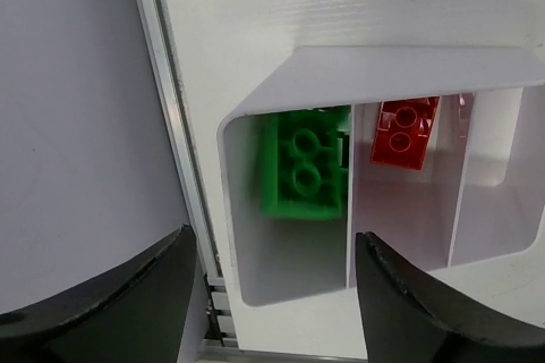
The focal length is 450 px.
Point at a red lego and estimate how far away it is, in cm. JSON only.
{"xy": [405, 123], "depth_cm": 26.3}
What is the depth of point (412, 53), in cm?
24.8
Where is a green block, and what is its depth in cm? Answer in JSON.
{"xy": [305, 182], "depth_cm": 22.7}
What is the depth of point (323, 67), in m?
0.222
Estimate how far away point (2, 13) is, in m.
0.212
